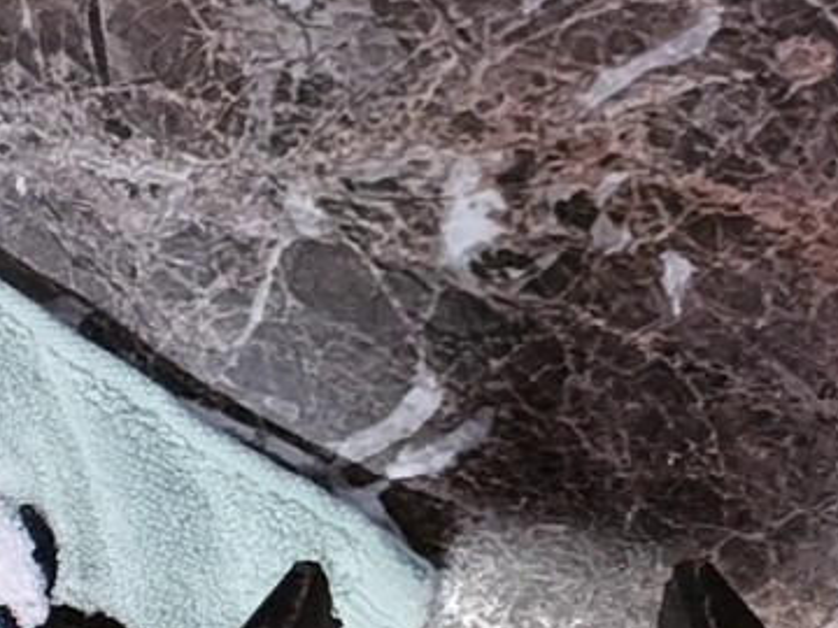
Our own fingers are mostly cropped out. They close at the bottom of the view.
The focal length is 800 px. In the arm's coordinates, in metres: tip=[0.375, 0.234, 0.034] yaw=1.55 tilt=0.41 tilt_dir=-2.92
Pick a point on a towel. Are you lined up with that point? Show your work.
Towel: at (24, 545)
Spot straight below the gripper: (516, 525)
Error right in the image: about -0.093 m
Error up in the image: about -0.015 m
Image right, in the arm's axes = (cos(yaw), sin(yaw)) = (cos(1.55), sin(1.55)) = (0.021, 1.000)
Image up, in the arm's axes = (-sin(yaw), cos(yaw)) = (-1.000, 0.021)
Move = error right * image right + error up * image up = -0.093 * (0.021, 1.000) + (-0.015) * (-1.000, 0.021) = (0.013, -0.093) m
Target = tip + move = (0.375, 0.234) + (0.013, -0.093) = (0.388, 0.141) m
Distance to move = sqrt(0.013^2 + (-0.093)^2) = 0.094 m
Lined up (within 0.02 m)? 0.094 >= 0.02, so no
